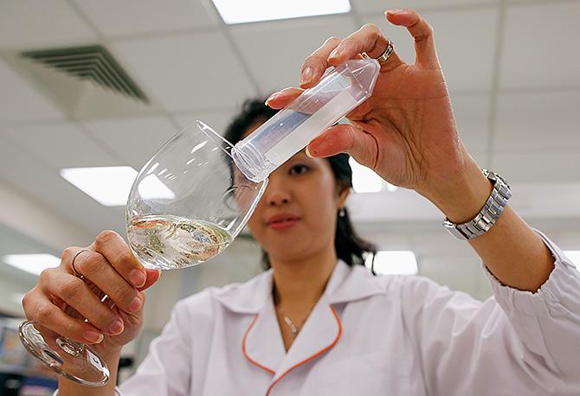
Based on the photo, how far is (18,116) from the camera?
12.4 ft

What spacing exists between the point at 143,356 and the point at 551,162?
5598 mm

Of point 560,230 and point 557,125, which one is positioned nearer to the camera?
point 557,125

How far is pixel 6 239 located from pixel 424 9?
5.10 metres

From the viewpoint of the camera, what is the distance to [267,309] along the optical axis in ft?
4.56

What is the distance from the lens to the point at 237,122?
5.14 ft

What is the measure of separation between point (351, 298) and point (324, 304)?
7 centimetres

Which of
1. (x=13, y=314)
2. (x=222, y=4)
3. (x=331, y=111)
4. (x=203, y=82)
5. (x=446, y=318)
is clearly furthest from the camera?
(x=13, y=314)

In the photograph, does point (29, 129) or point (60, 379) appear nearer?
point (60, 379)

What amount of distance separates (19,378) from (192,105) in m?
1.95

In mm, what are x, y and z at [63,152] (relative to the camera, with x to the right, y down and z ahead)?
(-1822, -366, 4281)

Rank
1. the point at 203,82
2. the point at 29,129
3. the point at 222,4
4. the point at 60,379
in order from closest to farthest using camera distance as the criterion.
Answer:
the point at 60,379
the point at 222,4
the point at 203,82
the point at 29,129

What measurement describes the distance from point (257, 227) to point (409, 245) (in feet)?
15.8

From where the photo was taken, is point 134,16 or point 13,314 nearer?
point 134,16

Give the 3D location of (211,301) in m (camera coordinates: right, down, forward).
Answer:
(-0.21, 0.28, 1.44)

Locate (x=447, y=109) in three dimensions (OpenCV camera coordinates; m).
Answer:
(0.24, -0.13, 0.80)

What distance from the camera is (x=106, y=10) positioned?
8.71 feet

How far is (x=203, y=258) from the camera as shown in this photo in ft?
2.34

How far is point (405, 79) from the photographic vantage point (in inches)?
31.6

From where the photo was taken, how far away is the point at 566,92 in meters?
3.11

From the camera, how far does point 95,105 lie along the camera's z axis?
3.57 meters

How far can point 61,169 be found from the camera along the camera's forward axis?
4648 millimetres

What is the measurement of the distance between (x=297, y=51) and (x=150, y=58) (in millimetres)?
842
